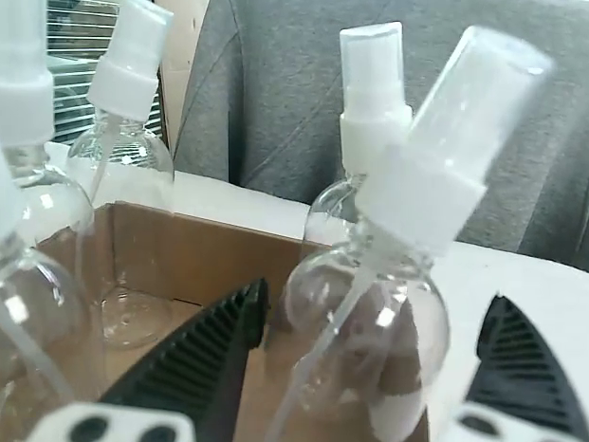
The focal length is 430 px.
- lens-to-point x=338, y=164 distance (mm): 399
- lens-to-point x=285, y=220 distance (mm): 346
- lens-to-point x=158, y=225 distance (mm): 196
